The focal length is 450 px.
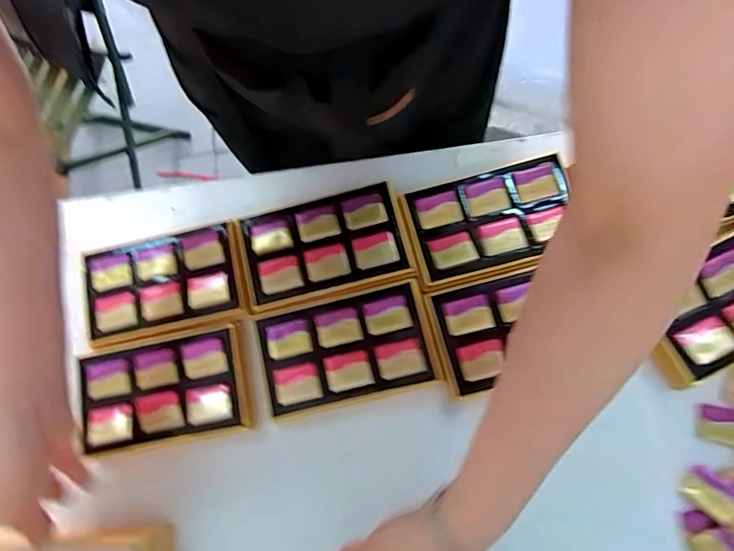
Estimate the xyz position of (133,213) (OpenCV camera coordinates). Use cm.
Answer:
(-27.0, -7.1, 50.8)

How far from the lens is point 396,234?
46.0 centimetres

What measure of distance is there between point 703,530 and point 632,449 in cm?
7.7

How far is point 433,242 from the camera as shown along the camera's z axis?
0.458 meters

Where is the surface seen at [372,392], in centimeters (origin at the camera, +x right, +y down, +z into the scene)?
(0.5, 11.0, 42.6)

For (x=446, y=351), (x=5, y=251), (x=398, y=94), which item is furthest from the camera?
(x=446, y=351)

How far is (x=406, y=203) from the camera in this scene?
0.463 metres

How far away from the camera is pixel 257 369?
0.431m

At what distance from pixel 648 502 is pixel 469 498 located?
0.822ft

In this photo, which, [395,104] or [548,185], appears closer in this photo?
[395,104]

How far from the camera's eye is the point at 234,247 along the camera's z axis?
46.1 cm

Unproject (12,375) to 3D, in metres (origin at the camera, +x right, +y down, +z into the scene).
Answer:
(-0.246, 0.069, 0.301)

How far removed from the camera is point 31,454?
0.309 m

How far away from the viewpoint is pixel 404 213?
18.20 inches

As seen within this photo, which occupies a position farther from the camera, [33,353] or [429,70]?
[429,70]

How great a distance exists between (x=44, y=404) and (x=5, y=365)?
1.49 inches

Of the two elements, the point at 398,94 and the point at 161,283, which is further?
the point at 161,283

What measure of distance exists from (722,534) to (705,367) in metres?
0.142

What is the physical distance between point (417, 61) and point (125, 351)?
38.0cm

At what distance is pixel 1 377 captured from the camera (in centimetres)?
29.7

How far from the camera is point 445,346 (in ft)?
1.412

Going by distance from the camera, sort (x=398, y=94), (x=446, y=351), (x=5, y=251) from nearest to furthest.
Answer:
(x=5, y=251) < (x=398, y=94) < (x=446, y=351)

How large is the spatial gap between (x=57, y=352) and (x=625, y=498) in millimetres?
515
